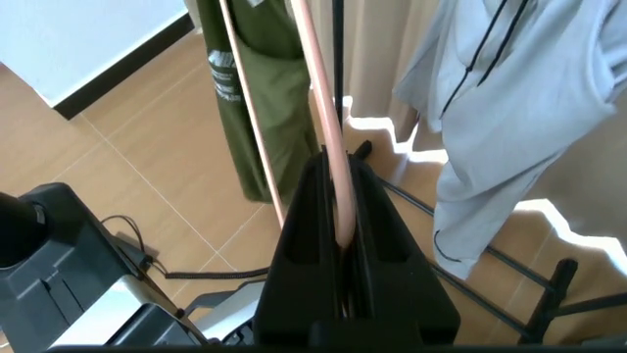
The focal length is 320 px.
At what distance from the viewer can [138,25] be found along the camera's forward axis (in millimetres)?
1578

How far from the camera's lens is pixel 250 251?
3.690ft

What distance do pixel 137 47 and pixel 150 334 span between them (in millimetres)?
1619

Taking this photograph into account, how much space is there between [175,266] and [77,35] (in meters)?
1.162

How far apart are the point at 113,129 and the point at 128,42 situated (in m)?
0.477

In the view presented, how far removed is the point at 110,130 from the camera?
1.466m

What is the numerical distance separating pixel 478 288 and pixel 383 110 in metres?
0.702

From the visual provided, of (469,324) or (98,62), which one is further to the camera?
(98,62)

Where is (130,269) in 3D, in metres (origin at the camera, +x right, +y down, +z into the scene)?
(-0.225, 0.112, 0.394)

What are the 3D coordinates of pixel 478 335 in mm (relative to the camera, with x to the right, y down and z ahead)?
(476, 451, 916)

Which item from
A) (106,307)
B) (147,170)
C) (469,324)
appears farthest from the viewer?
(147,170)

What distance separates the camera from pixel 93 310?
14.53 inches

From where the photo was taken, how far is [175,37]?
1.662m

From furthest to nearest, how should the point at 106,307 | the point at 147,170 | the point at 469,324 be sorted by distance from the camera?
the point at 147,170 → the point at 469,324 → the point at 106,307

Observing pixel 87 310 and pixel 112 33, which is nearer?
pixel 87 310

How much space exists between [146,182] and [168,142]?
19.8 centimetres

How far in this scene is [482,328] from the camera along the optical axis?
92.2 cm

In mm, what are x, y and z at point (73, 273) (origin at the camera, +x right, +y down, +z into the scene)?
(-298, 117, 395)

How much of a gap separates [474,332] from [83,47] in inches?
76.71

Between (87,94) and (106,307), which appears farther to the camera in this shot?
(87,94)

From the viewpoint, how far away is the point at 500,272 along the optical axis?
977 millimetres

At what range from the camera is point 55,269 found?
15.75 inches

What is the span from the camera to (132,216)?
1256mm
